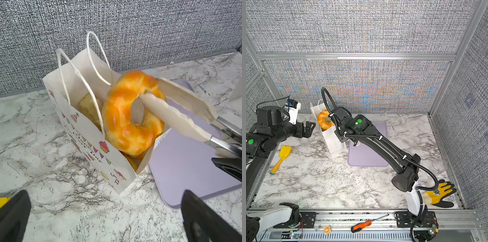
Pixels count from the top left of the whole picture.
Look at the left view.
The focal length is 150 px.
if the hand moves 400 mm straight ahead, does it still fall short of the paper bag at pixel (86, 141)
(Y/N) N
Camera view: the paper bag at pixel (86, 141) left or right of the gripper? left
